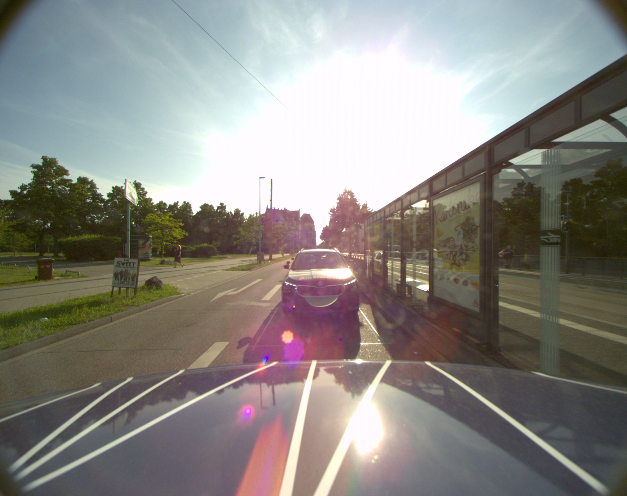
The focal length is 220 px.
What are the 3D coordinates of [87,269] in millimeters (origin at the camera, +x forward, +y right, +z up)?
(15709, -16224, -1370)

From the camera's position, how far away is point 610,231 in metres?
18.5

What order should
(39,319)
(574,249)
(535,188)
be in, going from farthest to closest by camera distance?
(574,249) > (39,319) > (535,188)

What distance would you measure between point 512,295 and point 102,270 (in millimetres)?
22988

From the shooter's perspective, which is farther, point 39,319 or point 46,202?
point 46,202

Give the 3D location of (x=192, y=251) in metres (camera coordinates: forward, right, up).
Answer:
(35.20, -19.46, -0.25)

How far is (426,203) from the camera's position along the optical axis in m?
4.20

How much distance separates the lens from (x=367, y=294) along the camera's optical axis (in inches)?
286

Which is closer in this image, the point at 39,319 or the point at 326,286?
the point at 326,286

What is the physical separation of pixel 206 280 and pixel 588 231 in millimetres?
37632

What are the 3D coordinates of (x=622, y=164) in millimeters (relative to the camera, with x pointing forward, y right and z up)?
(2779, 3882, 1085)

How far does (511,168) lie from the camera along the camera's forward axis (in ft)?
7.57

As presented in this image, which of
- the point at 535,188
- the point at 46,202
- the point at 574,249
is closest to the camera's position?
the point at 535,188

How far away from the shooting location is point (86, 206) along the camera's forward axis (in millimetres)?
33819

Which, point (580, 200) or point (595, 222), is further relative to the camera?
point (595, 222)

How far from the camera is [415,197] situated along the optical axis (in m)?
4.55

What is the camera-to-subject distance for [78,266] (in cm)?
1867

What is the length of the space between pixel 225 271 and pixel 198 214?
44.9m

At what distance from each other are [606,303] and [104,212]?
58.5 meters

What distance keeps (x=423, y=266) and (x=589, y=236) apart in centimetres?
1919

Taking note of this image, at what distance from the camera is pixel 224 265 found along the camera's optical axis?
66.4 ft

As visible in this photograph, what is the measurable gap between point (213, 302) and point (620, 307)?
1241 cm

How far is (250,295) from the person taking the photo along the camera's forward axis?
8145mm
